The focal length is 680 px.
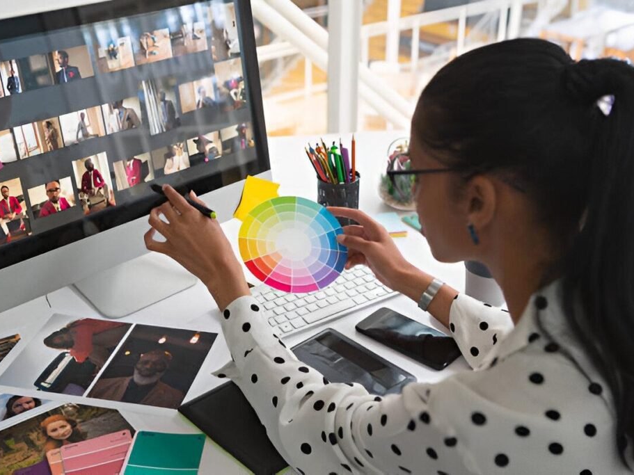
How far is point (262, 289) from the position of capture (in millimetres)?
1142

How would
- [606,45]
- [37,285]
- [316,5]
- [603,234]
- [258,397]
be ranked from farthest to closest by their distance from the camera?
[316,5]
[606,45]
[37,285]
[258,397]
[603,234]

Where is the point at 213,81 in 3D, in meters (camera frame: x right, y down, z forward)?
(-0.17, -0.25, 1.09)

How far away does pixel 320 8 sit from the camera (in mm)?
3813

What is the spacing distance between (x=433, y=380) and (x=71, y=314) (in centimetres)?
58

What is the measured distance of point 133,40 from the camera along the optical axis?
3.26 feet

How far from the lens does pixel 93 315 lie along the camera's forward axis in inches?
42.8

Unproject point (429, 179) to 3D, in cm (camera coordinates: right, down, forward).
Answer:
(12, -6, 72)

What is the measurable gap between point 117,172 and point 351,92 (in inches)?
51.3

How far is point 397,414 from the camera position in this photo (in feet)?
2.26

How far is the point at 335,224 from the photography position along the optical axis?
1074mm

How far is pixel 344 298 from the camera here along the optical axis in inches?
44.4

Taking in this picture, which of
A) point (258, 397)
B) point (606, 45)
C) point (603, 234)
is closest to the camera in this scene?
point (603, 234)

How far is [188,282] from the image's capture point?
1178 millimetres

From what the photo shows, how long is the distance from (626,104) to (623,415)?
0.94 feet

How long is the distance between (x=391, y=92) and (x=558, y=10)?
1842 millimetres

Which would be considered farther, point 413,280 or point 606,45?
point 606,45

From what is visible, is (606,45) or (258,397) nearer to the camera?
(258,397)

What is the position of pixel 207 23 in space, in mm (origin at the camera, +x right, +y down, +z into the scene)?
(-171, -334, 1066)

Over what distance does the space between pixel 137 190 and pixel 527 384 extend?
26.6 inches

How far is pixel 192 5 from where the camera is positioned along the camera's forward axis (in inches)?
40.9

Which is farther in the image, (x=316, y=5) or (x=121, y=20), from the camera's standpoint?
(x=316, y=5)

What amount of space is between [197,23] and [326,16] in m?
2.99
